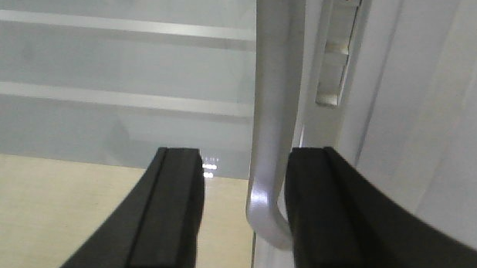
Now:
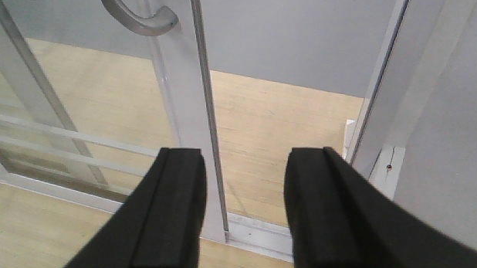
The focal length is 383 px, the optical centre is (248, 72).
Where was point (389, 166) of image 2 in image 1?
out of view
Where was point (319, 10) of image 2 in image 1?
hidden
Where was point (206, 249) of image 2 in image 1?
out of view
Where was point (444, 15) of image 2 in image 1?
[405, 163]
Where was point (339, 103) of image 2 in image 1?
hidden
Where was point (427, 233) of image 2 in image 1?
on the gripper
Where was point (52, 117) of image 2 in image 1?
out of view
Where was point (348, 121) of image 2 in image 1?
hidden
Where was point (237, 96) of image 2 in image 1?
hidden
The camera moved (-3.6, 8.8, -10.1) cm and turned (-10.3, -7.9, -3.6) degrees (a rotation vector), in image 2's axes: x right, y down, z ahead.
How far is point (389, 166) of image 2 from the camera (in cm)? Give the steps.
In image 1: out of view, so can't triangulate
Estimated depth ≈ 61.5 cm
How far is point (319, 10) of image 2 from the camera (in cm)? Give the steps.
In image 1: hidden, so can't triangulate
Estimated depth ≈ 179.0 cm
